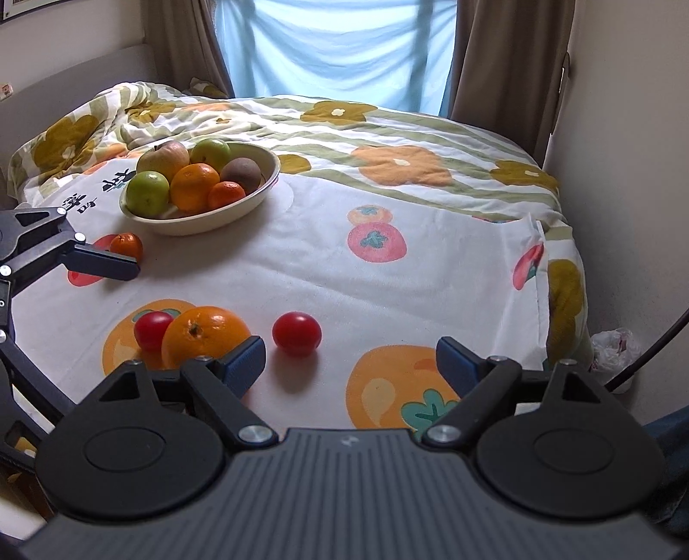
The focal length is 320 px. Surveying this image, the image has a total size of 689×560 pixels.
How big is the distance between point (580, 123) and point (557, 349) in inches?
35.87

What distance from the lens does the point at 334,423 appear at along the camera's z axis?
0.599 feet

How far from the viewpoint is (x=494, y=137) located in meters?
1.116

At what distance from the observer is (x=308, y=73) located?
1.466m

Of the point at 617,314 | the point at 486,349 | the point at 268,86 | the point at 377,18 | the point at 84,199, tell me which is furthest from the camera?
the point at 268,86

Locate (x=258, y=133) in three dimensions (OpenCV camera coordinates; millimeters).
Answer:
(-316, -464, 1029)

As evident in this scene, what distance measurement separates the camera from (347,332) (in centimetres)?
23.6

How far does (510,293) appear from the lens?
267 millimetres

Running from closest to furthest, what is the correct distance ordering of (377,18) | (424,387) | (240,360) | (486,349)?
1. (240,360)
2. (424,387)
3. (486,349)
4. (377,18)

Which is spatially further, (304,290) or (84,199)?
(84,199)

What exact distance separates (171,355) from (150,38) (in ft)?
6.807

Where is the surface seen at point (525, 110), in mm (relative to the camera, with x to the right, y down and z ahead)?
(796, -698, 1161)

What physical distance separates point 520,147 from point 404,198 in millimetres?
814

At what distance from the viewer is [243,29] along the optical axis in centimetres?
134.9

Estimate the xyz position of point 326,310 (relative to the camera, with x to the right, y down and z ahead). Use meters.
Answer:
(-0.018, 0.035, 0.251)

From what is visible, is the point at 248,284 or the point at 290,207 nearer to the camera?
the point at 248,284

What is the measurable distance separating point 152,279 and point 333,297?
0.172 meters

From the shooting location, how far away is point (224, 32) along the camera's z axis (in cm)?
137.0

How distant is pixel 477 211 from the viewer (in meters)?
0.705

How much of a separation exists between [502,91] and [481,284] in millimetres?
1299

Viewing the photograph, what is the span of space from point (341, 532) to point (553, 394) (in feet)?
0.199

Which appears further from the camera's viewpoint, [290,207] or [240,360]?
[290,207]

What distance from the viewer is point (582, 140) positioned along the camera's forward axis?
2.812 ft
